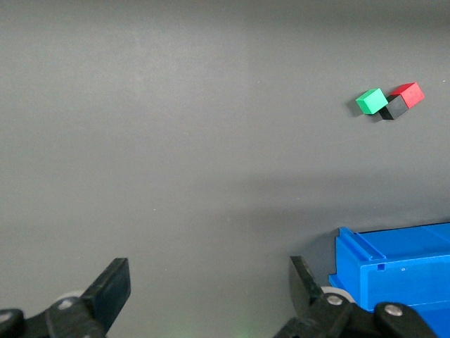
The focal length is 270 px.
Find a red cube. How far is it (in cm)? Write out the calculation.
Pixel: (411, 93)
Endpoints: (401, 85), (415, 104)
Size in pixels = √((415 − 401)² + (104 − 85)²) = 24 px
True size ≈ 4.7 cm
Depth = focal length × true size / size in pixels = 270 × 4.7 / 24 = 52.9 cm
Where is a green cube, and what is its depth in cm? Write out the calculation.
Pixel: (373, 100)
Endpoints: (366, 92), (378, 110)
Size in pixels = √((378 − 366)² + (110 − 92)²) = 22 px
True size ≈ 4.0 cm
Depth = focal length × true size / size in pixels = 270 × 4.0 / 22 = 49.1 cm
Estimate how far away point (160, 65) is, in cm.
52.1
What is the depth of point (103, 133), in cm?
54.5
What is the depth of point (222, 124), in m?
0.549
